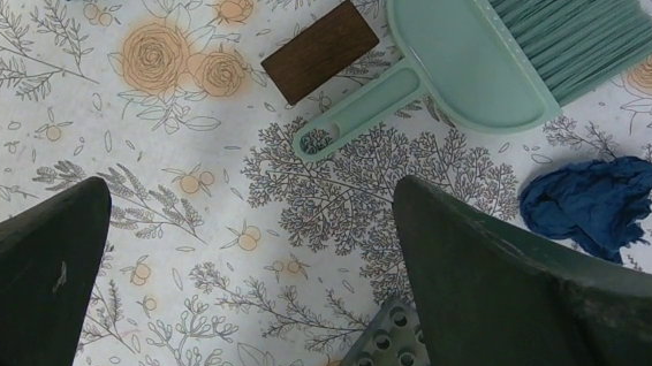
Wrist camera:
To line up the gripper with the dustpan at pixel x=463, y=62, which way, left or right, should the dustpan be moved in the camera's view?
Left.
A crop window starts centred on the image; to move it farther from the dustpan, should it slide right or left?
Left.
